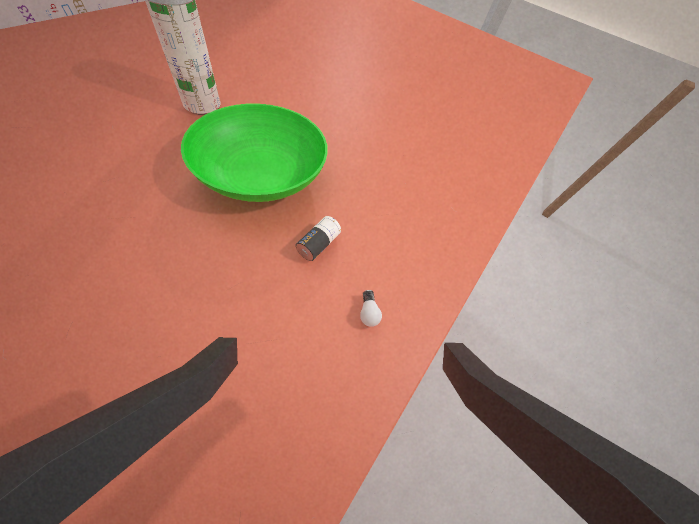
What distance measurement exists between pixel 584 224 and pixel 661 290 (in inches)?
15.46

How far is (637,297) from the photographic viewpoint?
118.0 cm

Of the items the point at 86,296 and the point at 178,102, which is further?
the point at 178,102

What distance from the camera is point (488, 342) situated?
3.216 ft

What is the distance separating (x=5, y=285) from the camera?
0.25m

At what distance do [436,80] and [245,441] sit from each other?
0.68 meters

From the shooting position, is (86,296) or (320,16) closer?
(86,296)

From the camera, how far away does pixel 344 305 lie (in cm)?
29.2

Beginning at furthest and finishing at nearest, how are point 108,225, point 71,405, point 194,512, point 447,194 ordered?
point 447,194 > point 108,225 > point 71,405 > point 194,512

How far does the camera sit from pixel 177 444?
0.21m

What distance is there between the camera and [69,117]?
0.38 metres

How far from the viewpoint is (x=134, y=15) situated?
0.55 m

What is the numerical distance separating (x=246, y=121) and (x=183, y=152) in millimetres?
110

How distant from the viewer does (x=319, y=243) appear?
0.30m

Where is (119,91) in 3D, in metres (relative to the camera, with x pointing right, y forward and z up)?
(-0.348, 0.420, 0.258)

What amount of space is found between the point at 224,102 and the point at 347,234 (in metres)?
0.31

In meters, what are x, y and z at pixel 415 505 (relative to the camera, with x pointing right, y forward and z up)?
(0.167, 0.720, -0.618)
